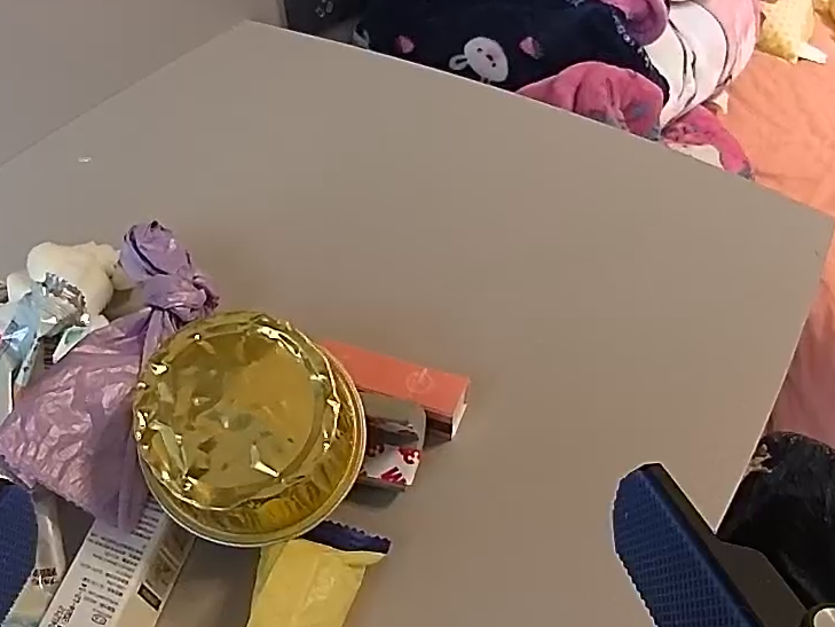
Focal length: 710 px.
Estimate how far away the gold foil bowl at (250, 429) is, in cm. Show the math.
Actual size ≈ 7.9 cm
Edge pixels: (158, 349), (329, 512)
Apparent size = sqrt((329 - 158)^2 + (512 - 349)^2) = 236 px
Distance from the camera = focal length * actual size / apparent size = 710 * 7.9 / 236 = 23.8 cm
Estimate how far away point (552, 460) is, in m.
0.260
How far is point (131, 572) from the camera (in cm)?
22.1
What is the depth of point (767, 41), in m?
0.985
